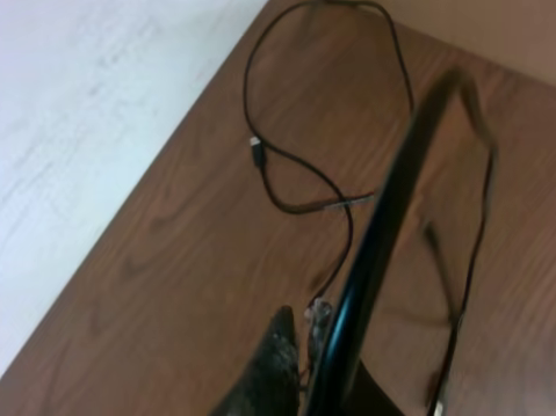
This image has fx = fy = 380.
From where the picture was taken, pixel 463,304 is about 35 centimeters away.
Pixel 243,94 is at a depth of 51 centimeters.
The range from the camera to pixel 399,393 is 35 centimeters.
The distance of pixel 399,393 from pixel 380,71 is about 35 centimeters.
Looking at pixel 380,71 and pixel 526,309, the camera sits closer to pixel 526,309.
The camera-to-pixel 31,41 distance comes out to 37 centimeters.
